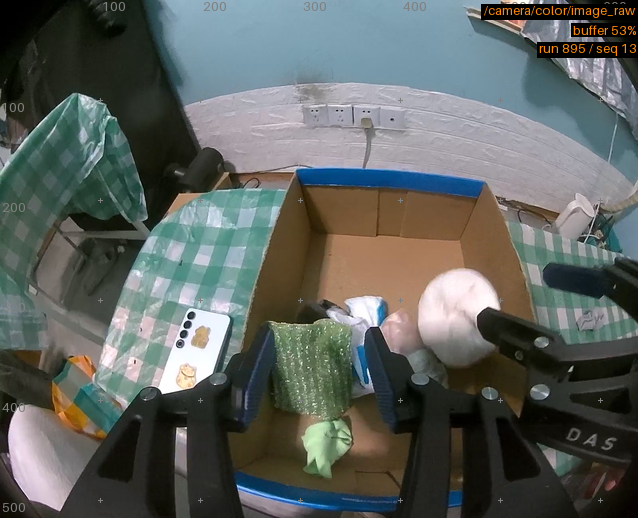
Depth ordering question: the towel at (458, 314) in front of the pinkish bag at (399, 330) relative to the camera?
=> Yep.
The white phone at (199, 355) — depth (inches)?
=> 10.5
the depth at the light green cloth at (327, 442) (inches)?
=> 6.8
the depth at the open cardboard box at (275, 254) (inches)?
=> 8.6
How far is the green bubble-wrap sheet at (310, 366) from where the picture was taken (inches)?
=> 6.6
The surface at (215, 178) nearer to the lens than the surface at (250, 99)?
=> Nope.
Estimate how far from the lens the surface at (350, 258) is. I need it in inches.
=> 12.5
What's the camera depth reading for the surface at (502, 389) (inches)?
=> 6.2
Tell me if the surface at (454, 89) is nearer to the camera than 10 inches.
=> Nope.
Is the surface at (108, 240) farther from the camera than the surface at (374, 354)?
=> Yep.
